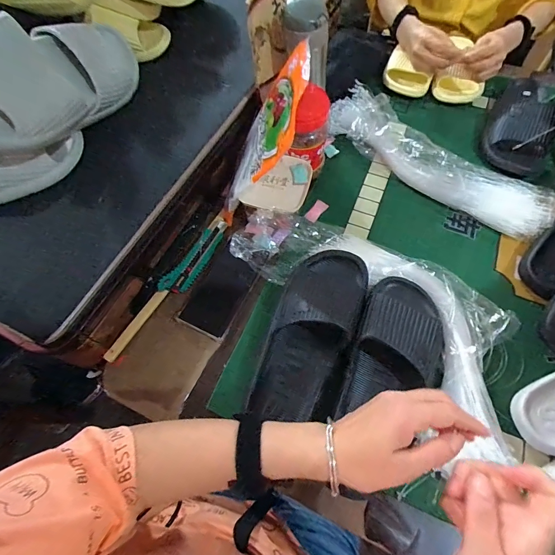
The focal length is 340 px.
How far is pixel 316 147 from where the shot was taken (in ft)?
1.863

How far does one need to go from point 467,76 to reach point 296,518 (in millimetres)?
846

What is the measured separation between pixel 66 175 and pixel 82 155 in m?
0.038

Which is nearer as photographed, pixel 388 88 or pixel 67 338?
pixel 67 338

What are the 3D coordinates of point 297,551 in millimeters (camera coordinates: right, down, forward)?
(25, 333, 414)

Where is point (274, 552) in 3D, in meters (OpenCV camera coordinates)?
(-0.003, 0.307, 0.381)

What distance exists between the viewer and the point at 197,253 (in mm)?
544

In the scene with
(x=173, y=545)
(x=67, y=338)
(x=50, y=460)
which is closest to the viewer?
(x=50, y=460)

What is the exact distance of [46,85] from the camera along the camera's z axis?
550 millimetres

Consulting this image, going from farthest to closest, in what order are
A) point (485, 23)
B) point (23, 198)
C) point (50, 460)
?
1. point (485, 23)
2. point (23, 198)
3. point (50, 460)

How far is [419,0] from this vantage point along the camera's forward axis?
0.863 meters

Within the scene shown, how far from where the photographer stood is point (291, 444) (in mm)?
292

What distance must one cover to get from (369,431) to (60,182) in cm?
51.8

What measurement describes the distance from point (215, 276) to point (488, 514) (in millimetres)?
437

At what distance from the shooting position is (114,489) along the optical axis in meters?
0.264

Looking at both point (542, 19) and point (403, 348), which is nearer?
point (403, 348)

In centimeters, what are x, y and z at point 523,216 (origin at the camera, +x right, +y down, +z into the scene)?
(39.4, -9.7, 54.6)

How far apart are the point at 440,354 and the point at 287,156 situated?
14.89 inches

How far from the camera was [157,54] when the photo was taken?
61.9 cm

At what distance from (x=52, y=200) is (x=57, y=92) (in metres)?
0.240

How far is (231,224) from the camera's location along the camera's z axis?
0.576m

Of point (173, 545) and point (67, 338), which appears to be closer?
point (173, 545)

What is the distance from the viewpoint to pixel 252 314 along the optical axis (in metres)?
0.503
